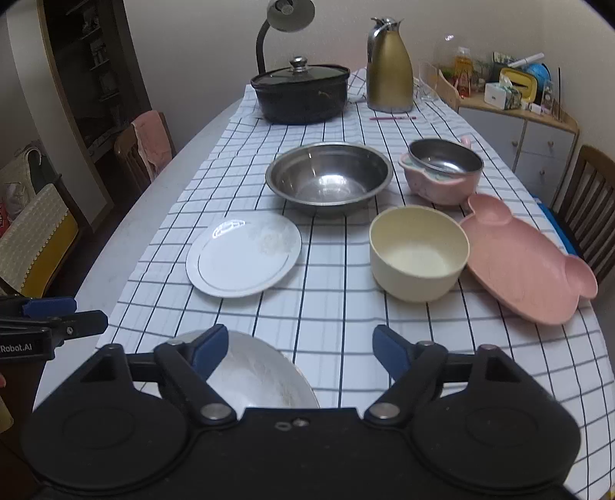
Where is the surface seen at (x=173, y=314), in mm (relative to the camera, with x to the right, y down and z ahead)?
(-158, 64, 320)

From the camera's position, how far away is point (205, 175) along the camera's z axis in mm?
547

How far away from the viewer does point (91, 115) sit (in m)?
2.33

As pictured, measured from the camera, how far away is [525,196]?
0.40m

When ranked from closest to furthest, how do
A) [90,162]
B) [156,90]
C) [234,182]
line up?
[234,182] < [156,90] < [90,162]

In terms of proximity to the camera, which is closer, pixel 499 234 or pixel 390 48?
pixel 499 234

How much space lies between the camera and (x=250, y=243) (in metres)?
0.38

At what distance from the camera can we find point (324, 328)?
0.947ft

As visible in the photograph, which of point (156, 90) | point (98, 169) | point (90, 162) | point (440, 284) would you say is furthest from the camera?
point (98, 169)

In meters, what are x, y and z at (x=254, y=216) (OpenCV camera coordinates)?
(-0.070, -0.066, 0.409)

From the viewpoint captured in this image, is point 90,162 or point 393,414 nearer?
point 393,414

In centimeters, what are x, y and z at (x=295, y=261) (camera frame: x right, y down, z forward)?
(-0.8, 0.0, 33.7)

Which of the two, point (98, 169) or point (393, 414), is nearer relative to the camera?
point (393, 414)

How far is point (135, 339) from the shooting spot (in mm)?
297

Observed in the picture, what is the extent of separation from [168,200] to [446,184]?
1.571 ft

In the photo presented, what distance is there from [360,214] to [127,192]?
2384mm

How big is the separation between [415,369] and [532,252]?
363 mm

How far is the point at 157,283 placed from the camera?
0.36m

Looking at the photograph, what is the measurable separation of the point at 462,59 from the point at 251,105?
2.407ft

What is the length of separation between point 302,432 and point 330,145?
1.569ft

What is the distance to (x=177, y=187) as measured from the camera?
531 millimetres

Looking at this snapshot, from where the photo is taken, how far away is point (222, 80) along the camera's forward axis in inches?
39.52

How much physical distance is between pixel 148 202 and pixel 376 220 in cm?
45.2
